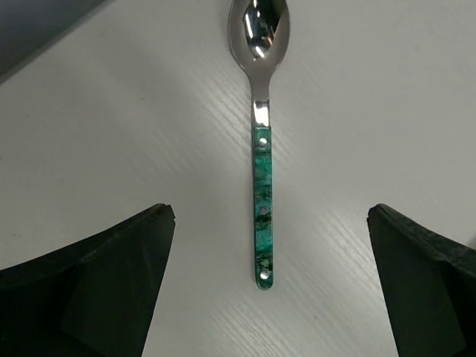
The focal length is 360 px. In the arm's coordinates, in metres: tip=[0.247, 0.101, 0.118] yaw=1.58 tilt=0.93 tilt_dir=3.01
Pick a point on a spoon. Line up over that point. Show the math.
Spoon: pixel (261, 175)
Going straight down, the gripper lands at: (249, 197)
Offset right in the image: about 0.008 m
Offset up in the image: about 0.016 m
Image right, in the arm's axes = (cos(yaw), sin(yaw)) = (cos(1.58), sin(1.58)) = (-0.009, 1.000)
Image up, in the arm's axes = (-sin(yaw), cos(yaw)) = (-1.000, -0.009)
Move = offset right * image right + offset up * image up = 0.008 * (-0.009, 1.000) + 0.016 * (-1.000, -0.009) = (-0.016, 0.008) m
Target = tip + move = (0.247, 0.101) + (-0.016, 0.008) = (0.231, 0.109) m
Length of the move = sqrt((-0.016)^2 + 0.008^2) = 0.018 m
Already lined up (within 0.02 m)? 0.018 < 0.02, so yes
